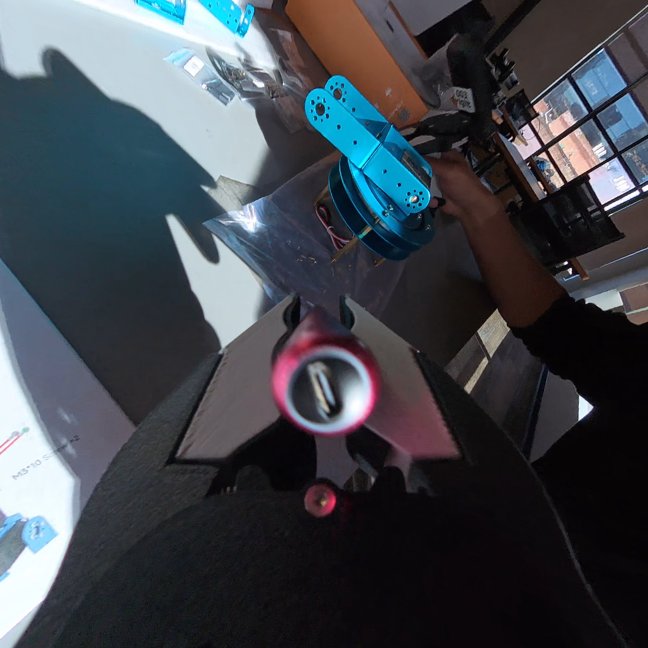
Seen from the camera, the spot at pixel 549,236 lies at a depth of 1.87 meters.
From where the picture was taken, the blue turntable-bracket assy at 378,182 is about 0.22 meters away.
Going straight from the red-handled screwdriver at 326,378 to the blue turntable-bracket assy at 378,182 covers 0.21 meters.
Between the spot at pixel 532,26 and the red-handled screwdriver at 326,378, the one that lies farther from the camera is the spot at pixel 532,26.
